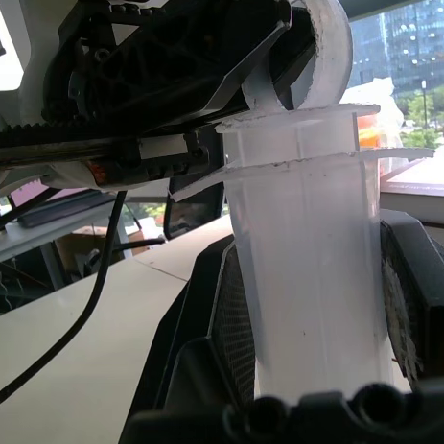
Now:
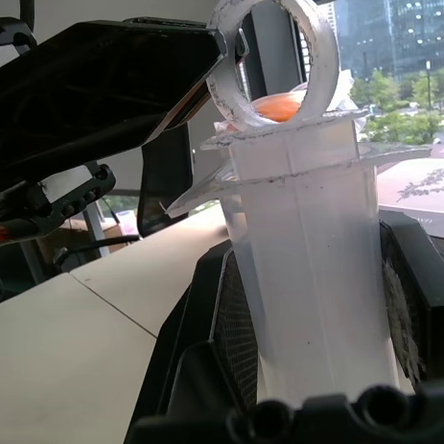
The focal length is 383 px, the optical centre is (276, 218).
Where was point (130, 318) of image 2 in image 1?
hidden
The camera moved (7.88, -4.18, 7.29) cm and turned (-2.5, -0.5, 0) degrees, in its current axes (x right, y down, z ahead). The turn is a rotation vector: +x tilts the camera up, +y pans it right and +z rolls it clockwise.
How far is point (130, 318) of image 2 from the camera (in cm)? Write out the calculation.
In image 1: hidden, so can't triangulate
Depth ≈ 44.2 cm
